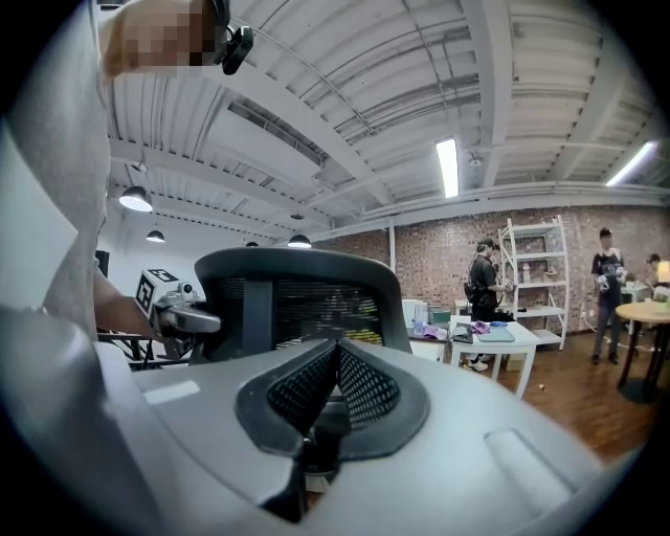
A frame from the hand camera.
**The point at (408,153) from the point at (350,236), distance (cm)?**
250.9 centimeters

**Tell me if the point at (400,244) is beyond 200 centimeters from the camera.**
Yes

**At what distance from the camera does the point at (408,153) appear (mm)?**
1958 millimeters

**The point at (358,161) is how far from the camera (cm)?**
212.3 centimeters

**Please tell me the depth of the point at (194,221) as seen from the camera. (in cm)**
411.9 centimeters

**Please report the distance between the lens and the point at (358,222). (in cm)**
408.6 centimeters

